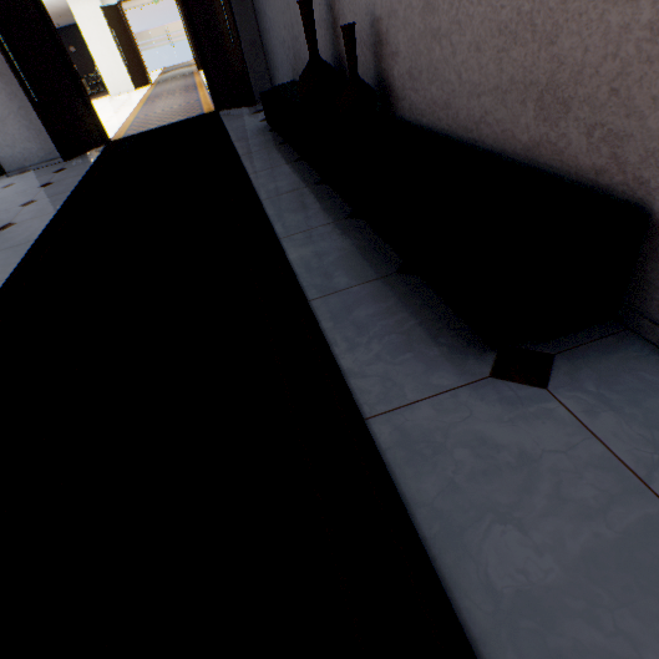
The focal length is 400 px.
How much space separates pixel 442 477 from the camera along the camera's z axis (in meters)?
1.07

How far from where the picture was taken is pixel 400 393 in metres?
1.32

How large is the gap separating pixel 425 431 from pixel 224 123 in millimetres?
5952

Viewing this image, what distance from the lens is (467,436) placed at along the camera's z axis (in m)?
1.16

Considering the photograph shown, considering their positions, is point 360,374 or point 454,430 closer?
point 454,430

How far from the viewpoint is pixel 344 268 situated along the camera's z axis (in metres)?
2.02

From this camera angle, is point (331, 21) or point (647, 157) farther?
point (331, 21)

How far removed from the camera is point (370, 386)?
1369 millimetres

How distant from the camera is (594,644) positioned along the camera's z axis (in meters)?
0.76

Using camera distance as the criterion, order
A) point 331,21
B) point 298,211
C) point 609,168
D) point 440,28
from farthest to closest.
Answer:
1. point 331,21
2. point 298,211
3. point 440,28
4. point 609,168

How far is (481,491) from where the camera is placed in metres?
1.02

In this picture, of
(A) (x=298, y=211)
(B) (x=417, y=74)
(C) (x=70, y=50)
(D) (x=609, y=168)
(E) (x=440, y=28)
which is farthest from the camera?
(C) (x=70, y=50)

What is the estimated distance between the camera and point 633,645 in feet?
2.46

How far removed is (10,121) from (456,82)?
6.84m

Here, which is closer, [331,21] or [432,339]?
[432,339]

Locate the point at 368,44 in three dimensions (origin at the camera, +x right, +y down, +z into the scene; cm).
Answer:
(24, -182, 267)

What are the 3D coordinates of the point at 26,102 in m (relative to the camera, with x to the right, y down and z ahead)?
(-4.41, -3.28, 5.73)

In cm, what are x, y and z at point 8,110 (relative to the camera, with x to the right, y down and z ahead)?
(-468, -317, 571)

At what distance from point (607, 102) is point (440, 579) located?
139 cm

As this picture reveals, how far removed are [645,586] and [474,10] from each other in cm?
195

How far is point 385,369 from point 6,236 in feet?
13.3

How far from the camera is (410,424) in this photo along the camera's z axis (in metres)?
1.22

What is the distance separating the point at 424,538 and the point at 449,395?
47 centimetres
